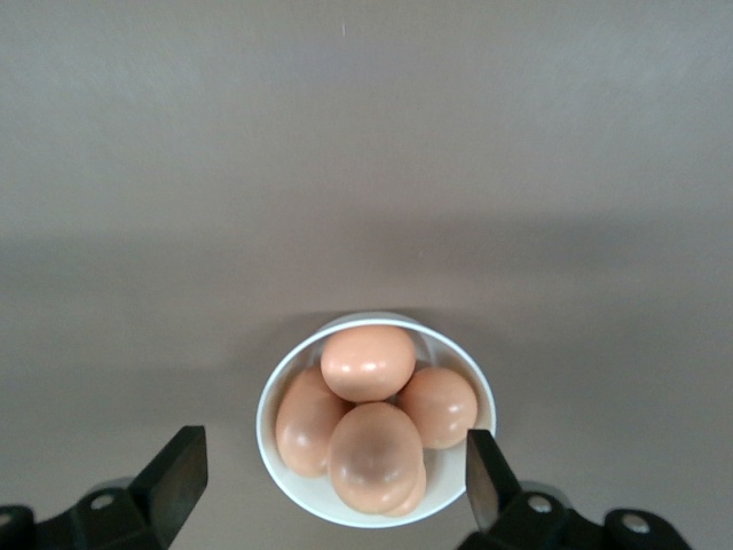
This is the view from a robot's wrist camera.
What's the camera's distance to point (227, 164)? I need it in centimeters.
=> Approximately 22.8 centimeters.
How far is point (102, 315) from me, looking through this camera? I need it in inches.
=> Point (102, 315) sits about 9.7 inches away.
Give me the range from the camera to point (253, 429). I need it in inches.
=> Depth: 10.6 inches.
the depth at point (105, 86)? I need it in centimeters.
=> The camera is 21.7 centimeters from point (105, 86).
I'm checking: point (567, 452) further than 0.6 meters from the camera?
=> No.
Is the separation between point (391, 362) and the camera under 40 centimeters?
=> Yes.
